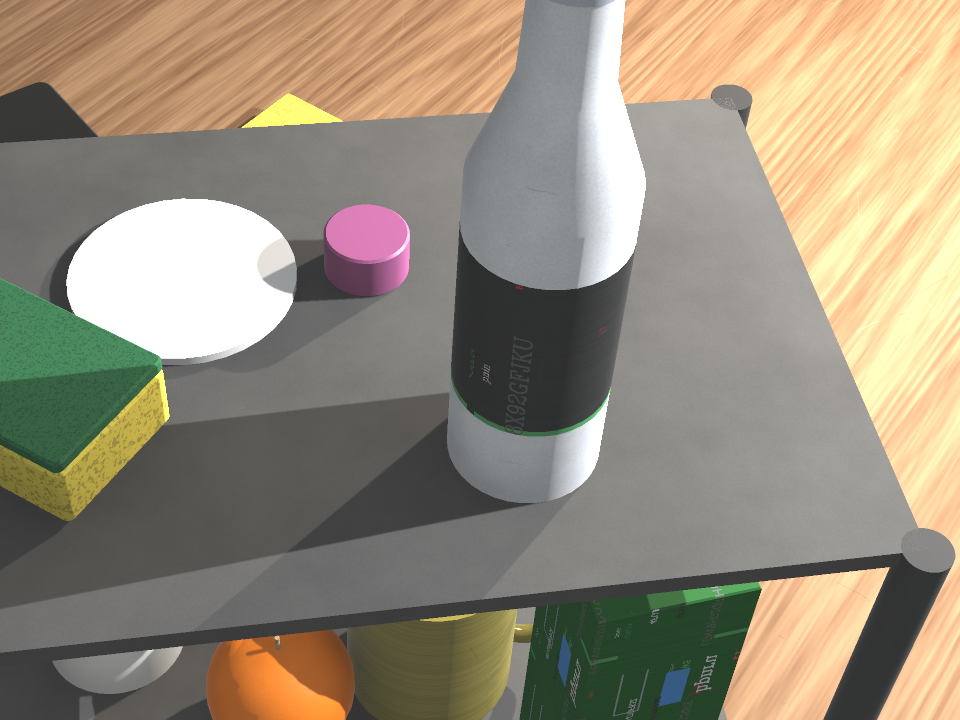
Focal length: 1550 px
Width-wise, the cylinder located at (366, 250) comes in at four centimetres.
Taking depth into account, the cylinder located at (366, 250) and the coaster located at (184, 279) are eight centimetres apart.
